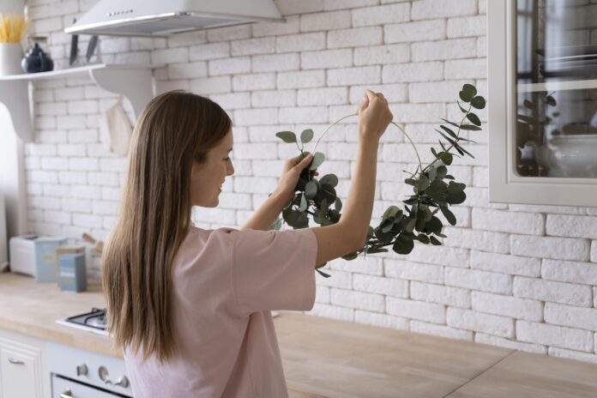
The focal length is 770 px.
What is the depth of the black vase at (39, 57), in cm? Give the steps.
Edge pixels: (21, 62), (53, 62)
Real size ≈ 13.7 cm
Apparent size = 53 − 21 = 32 px
Depth = focal length × real size ÷ apparent size = 770 × 13.7 ÷ 32 = 329.7 cm
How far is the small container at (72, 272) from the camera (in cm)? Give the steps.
Edge pixels: (72, 252), (72, 291)
Real size ≈ 16.0 cm
Apparent size = 291 − 252 = 39 px
Depth = focal length × real size ÷ apparent size = 770 × 16.0 ÷ 39 = 315.9 cm
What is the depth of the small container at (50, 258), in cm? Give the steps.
Edge pixels: (50, 236), (50, 282)
Real size ≈ 19.9 cm
Apparent size = 282 − 236 = 46 px
Depth = focal length × real size ÷ apparent size = 770 × 19.9 ÷ 46 = 333.1 cm
